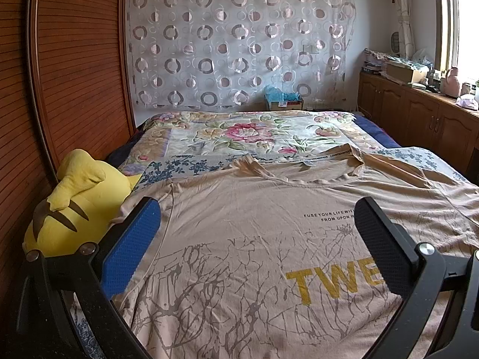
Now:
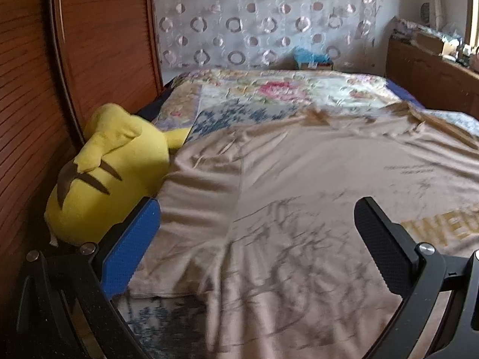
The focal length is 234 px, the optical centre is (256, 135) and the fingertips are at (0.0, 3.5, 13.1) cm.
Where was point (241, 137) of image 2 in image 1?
[176, 188]
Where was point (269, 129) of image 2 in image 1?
[202, 181]
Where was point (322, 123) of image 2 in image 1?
[254, 173]
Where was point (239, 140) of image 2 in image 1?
[174, 191]
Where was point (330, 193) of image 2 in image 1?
[241, 241]
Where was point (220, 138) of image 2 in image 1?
[159, 189]
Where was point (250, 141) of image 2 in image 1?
[183, 192]
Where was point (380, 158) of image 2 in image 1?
[302, 206]
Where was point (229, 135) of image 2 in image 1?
[166, 186]
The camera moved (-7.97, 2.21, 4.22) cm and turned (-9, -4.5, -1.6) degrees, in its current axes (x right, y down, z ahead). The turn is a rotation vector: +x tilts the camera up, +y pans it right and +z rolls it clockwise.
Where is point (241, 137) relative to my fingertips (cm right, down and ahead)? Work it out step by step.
Match in image 1: (176, 188)
Lens distortion: too large to triangulate
Depth by eye ~ 32.5 cm
Right of the camera = (x - centre x) * depth / focal length = (241 - 256) * 32.5 / 234 = -2.1 cm
Down from the camera = (y - centre y) * depth / focal length = (137 - 135) * 32.5 / 234 = 0.3 cm
From the fingertips = (right, down, depth) - fingertips = (-2.1, 0.3, 32.5) - (0.0, 3.5, 13.1) = (-2.1, -3.2, 19.4) cm
Between the fingers? no
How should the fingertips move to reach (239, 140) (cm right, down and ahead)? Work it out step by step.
Match in image 1: (174, 191)
Lens distortion: too large to triangulate
Depth by eye ~ 31.9 cm
Right of the camera = (x - centre x) * depth / focal length = (239 - 256) * 31.9 / 234 = -2.3 cm
Down from the camera = (y - centre y) * depth / focal length = (140 - 135) * 31.9 / 234 = 0.7 cm
From the fingertips = (right, down, depth) - fingertips = (-2.3, 0.7, 31.9) - (0.0, 3.5, 13.1) = (-2.3, -2.8, 18.8) cm
Between the fingers? no
